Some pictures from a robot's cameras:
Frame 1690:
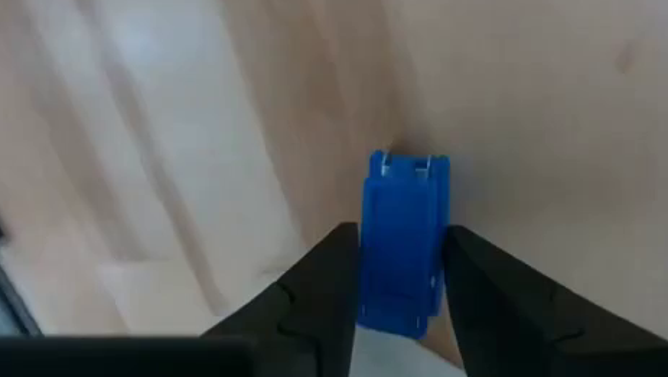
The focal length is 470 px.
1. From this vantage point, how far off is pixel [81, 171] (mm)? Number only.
157
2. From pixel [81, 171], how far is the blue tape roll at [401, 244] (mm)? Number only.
115
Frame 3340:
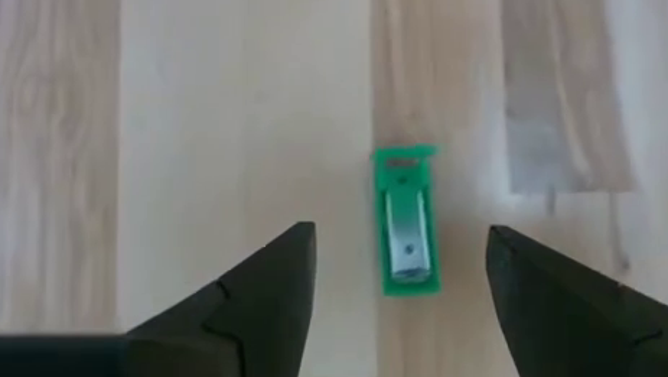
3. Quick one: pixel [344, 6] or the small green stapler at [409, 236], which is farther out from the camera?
pixel [344, 6]
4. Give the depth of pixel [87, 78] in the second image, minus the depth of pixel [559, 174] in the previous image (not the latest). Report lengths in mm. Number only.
67
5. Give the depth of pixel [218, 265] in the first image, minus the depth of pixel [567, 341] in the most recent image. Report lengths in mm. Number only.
80
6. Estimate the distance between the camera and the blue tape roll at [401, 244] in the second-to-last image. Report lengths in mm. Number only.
97
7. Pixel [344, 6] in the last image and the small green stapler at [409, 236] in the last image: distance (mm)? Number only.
80
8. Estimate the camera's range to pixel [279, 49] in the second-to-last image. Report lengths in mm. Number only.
112
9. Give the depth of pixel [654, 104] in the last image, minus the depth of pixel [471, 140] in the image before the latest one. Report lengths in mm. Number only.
39
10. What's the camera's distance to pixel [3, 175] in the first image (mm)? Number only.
173
